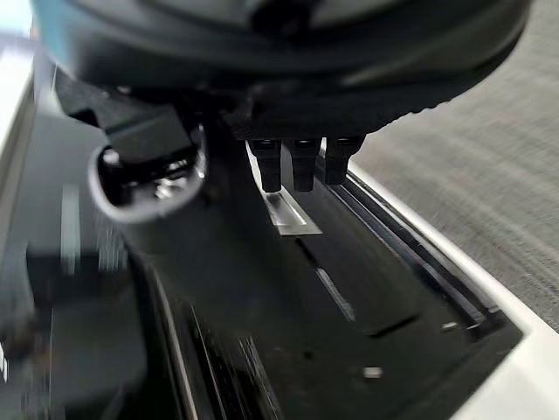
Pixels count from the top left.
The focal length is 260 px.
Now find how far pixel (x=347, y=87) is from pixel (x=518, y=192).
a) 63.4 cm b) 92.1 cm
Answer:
a
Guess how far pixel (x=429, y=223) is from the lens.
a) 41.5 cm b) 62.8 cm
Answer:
b
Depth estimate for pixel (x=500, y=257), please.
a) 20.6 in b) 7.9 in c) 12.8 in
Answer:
a
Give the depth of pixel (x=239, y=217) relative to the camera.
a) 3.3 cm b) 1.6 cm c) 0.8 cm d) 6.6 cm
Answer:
d
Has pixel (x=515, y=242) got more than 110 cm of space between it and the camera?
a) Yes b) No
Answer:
b
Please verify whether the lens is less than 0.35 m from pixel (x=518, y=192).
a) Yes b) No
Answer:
b
